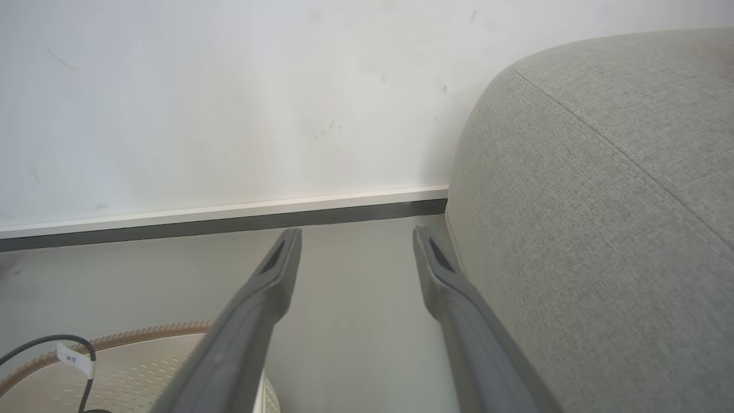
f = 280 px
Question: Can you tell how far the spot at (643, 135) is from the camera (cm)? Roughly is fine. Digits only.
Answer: 15

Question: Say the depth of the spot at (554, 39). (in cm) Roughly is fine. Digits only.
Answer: 38

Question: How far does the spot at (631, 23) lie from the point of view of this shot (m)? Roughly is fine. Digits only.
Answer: 0.36

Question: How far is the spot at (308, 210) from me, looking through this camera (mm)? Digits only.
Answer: 579

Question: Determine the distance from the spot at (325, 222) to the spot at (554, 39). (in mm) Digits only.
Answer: 496

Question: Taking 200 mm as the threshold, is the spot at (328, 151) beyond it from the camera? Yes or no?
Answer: Yes.

